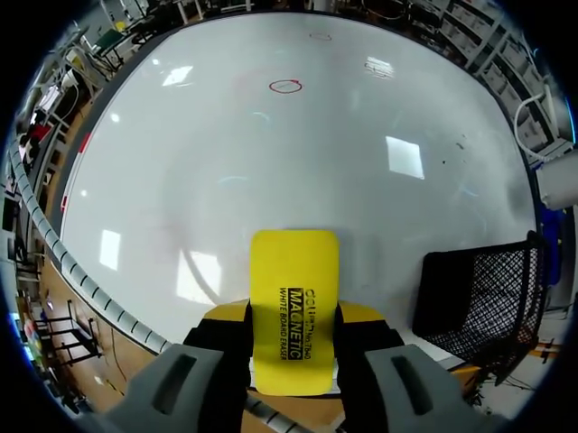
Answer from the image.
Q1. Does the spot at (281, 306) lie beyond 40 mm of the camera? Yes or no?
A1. Yes.

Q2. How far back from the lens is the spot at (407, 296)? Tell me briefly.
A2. Relative to the camera, the spot at (407, 296) sits at a depth of 122 mm.

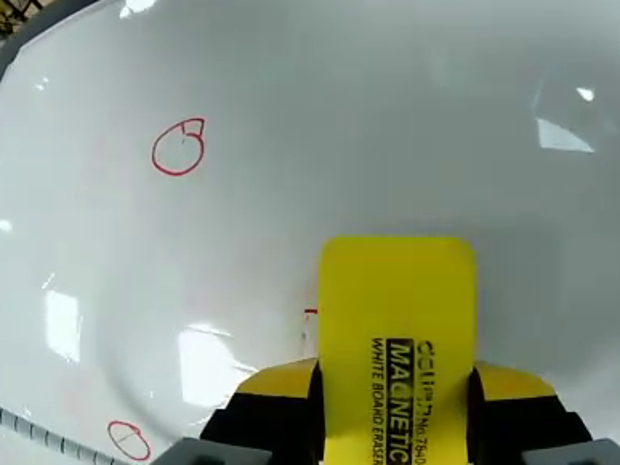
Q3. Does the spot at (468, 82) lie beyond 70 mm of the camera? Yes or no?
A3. Yes.

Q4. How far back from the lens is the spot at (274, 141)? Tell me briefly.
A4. Relative to the camera, the spot at (274, 141) sits at a depth of 146 mm.

